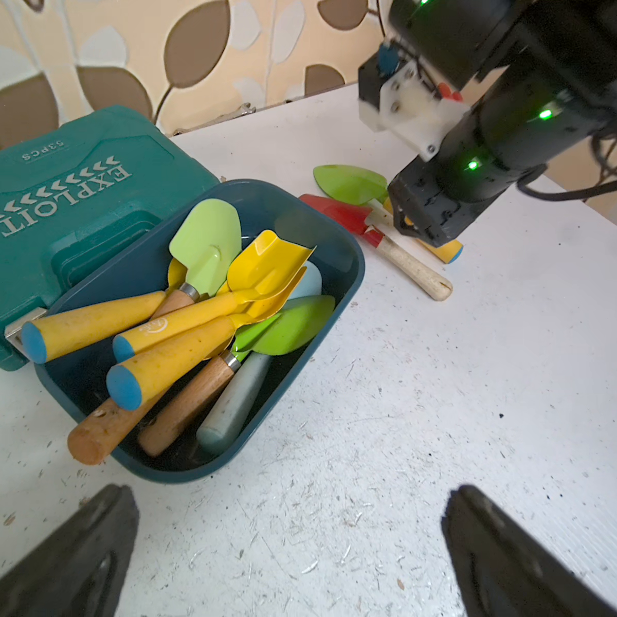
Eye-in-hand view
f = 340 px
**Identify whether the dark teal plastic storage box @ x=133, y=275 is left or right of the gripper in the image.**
left

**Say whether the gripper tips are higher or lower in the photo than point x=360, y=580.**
higher

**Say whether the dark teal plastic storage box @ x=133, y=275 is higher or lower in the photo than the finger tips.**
higher

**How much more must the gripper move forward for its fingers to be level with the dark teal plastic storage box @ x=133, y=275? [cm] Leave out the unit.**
20.2

